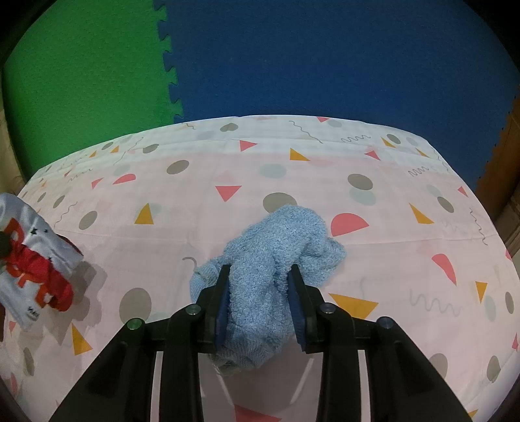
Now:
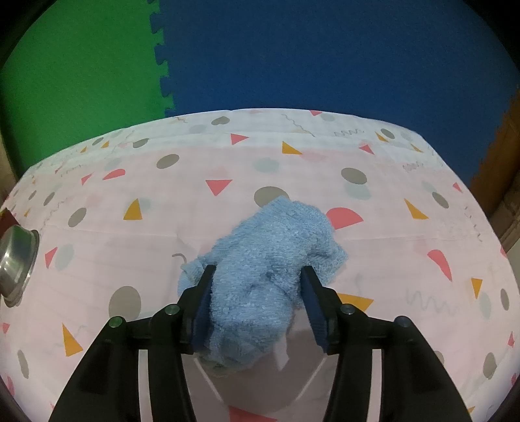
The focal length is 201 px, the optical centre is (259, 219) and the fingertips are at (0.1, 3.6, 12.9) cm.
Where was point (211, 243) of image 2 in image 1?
[221, 247]
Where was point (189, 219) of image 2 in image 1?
[199, 224]
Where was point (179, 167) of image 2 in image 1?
[188, 173]
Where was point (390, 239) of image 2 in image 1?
[394, 243]
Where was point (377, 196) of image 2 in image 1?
[383, 201]
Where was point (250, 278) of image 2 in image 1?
[267, 278]
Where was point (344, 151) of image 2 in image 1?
[350, 157]
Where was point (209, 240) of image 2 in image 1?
[218, 244]
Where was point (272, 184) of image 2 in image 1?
[280, 190]
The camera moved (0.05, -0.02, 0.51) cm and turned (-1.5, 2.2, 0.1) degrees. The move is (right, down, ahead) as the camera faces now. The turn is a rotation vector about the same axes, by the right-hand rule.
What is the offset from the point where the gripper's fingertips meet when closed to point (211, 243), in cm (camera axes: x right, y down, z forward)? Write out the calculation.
In image 1: (221, 247)
Lens distortion: small
Corrected for the turn = (221, 247) rotated by (1.5, -2.2, -0.1) degrees = (213, 242)
Shift in x = 213 − 211 = 2 px, too small to triangulate
Estimated depth ≈ 14.7 cm
Right of the camera ≈ -3.7 cm
Down from the camera ≈ 1.8 cm
Offset = (right, down, depth) − fingertips = (-3.7, 1.8, 14.7) − (0.1, 3.6, 12.9) = (-3.8, -1.8, 1.8) cm
If I closed now, would that point be between the fingertips? no
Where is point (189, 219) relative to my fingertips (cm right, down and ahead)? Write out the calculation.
In image 1: (199, 224)
Lens distortion: small
Corrected for the turn = (199, 224) rotated by (1.5, -2.2, -0.1) degrees = (191, 219)
Shift in x = 191 − 189 = 2 px, too small to triangulate
Estimated depth ≈ 16.4 cm
Right of the camera ≈ -6.0 cm
Down from the camera ≈ 0.0 cm
Offset = (right, down, depth) − fingertips = (-6.0, 0.0, 16.4) − (0.1, 3.6, 12.9) = (-6.1, -3.6, 3.5) cm
If I closed now, would that point be between the fingertips? no
